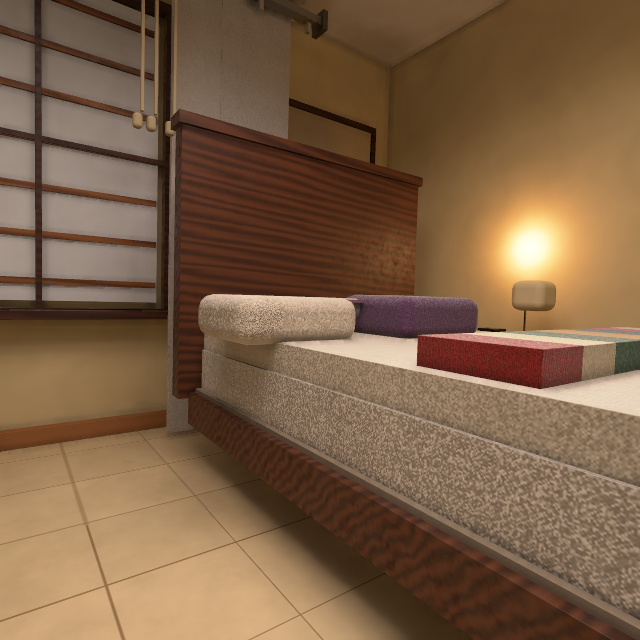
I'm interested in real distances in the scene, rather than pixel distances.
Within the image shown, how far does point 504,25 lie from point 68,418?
153.48 inches

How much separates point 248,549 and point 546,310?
2.066 m

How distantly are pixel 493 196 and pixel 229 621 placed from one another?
2.978m

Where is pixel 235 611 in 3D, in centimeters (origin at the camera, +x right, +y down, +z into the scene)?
(-23.5, 81.0, 118.5)

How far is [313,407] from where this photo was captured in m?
1.353

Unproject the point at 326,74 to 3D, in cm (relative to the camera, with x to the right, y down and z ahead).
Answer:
(5.3, -201.6, 350.0)

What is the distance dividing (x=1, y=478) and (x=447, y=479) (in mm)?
2068

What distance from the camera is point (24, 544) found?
146.6 cm

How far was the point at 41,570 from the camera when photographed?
1333mm

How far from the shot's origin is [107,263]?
101.30 inches

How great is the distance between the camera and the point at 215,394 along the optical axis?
2002 millimetres

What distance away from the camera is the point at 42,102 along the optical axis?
2337 millimetres

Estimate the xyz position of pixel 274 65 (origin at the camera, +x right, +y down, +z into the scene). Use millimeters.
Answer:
(-308, -1724, 2888)

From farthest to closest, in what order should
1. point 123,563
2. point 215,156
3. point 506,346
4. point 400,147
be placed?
point 400,147 > point 215,156 > point 123,563 > point 506,346

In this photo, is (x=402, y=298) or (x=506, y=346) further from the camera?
(x=402, y=298)

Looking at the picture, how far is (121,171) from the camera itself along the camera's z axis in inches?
101.90

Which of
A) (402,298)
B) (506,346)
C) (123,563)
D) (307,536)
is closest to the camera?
(506,346)

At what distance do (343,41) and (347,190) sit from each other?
1.705 meters

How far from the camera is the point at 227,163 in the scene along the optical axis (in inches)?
87.06

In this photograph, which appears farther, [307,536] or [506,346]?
[307,536]

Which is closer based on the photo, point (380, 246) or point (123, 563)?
point (123, 563)

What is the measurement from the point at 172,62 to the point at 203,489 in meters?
2.374

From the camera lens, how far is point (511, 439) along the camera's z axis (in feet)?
2.717
